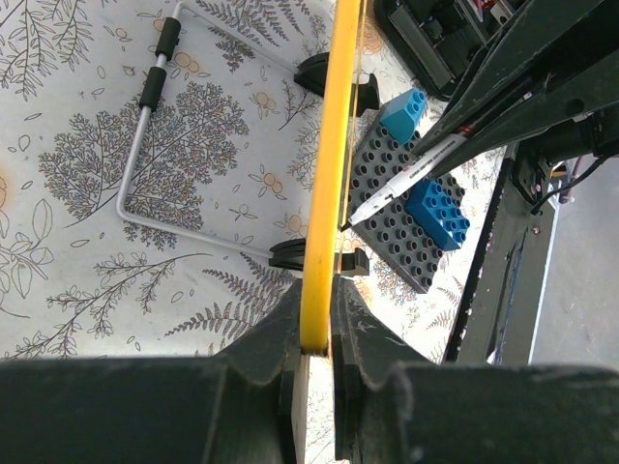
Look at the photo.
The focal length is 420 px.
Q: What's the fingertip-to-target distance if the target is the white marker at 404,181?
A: ~0.098 metres
